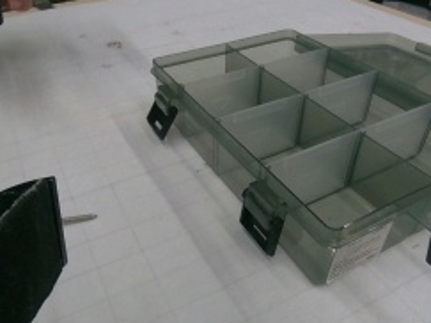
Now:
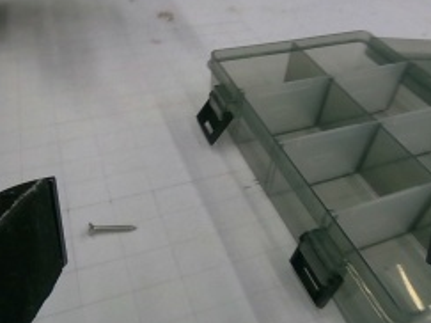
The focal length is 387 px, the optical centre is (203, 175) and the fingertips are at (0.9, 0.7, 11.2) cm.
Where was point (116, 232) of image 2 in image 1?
[78, 221]
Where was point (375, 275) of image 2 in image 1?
[311, 211]
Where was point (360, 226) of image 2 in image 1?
[297, 179]
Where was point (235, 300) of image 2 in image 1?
[193, 262]
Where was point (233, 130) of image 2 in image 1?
[180, 125]
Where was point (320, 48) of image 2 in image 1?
[253, 48]
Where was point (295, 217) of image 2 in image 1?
[240, 183]
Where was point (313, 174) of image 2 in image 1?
[257, 150]
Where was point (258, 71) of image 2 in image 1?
[197, 72]
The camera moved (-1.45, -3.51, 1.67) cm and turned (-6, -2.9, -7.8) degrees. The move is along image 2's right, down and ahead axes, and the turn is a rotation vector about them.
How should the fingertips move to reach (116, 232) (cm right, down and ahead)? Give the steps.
In image 1: (78, 221)
Lens distortion: small
Corrected for the turn = (78, 221) rotated by (6, 2.9, 7.8) degrees = (98, 164)
Disparity in y = 164 - 232 = -68 px
Pixels from centre = 164 - 175 = -11 px
Depth = (focal length * move down - pixels from centre * move ahead) / disparity = (387 * (-3.51) - (-11) * 1.67) / (-68) = (-1358.37 - (-18.37)) / (-68) = -1340 / (-68) = 19.7 cm
Right of the camera = (x - centre x) * depth / focal length = (116 - 203) * 19.7 / 387 = -4.4 cm
Down from the camera = (y - centre y) * depth / focal length = (232 - 175) * 19.7 / 387 = 2.9 cm
From the fingertips = (right, down, depth) - fingertips = (-4.4, 2.9, 19.7) - (0.9, 0.7, 11.2) = (-5.3, 2.2, 8.5) cm
Between the fingers? no
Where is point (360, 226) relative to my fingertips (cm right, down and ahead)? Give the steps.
In image 1: (297, 179)
Lens distortion: small
Corrected for the turn = (297, 179) rotated by (6, 2.9, 7.8) degrees = (320, 153)
Disparity in y = 153 - 226 = -73 px
Pixels from centre = 153 - 175 = -22 px
Depth = (focal length * move down - pixels from centre * move ahead) / disparity = (387 * (-3.51) - (-22) * 1.67) / (-73) = (-1358.37 - (-36.74)) / (-73) = -1321.63 / (-73) = 18.1 cm
Right of the camera = (x - centre x) * depth / focal length = (360 - 203) * 18.1 / 387 = 7.3 cm
Down from the camera = (y - centre y) * depth / focal length = (226 - 175) * 18.1 / 387 = 2.4 cm
From the fingertips = (right, down, depth) - fingertips = (7.3, 2.4, 18.1) - (0.9, 0.7, 11.2) = (6.4, 1.7, 6.9) cm
Between the fingers? no
